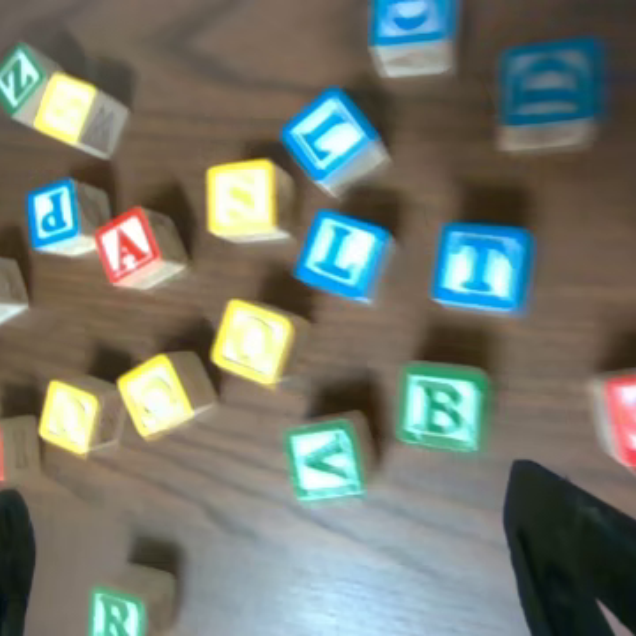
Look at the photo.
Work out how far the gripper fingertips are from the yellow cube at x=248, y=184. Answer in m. About 0.179 metres
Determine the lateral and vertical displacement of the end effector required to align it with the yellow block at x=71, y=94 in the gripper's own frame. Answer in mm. 90 millimetres to the left and 53 millimetres up
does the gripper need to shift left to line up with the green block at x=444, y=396 No
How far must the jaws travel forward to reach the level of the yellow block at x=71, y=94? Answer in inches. About 9.2 inches
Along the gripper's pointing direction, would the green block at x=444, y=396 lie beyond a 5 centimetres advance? Yes
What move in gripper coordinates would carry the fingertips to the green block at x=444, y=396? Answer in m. 0.073 metres to the right, 0.046 metres down and 0.112 metres forward
